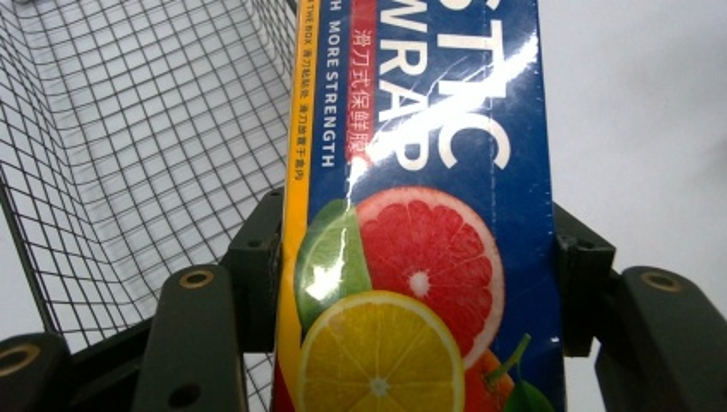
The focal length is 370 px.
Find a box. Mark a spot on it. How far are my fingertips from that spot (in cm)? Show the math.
Where the fingertips would meet: pixel (396, 212), depth ≈ 11.2 cm
Box: pixel (420, 311), depth ≈ 7.4 cm
Forward = object depth − fingertip depth = 7.4 − 11.2 = -3.8 cm
Right of the fingertips ≈ 0.2 cm
Down from the fingertips ≈ 1.9 cm
Straight-line distance = √(forward² + right² + down²) = √((-3.8)² + 0.2² + 1.9²) = 4.3 cm
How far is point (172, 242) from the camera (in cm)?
23.2
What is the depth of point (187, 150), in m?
0.246
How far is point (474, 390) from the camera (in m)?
0.072
